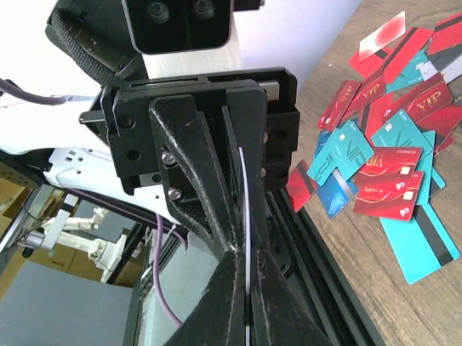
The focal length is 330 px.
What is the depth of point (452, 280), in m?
0.27
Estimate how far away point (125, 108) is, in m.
0.15
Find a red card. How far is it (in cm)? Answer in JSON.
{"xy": [331, 117], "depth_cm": 54.6}
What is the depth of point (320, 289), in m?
0.39
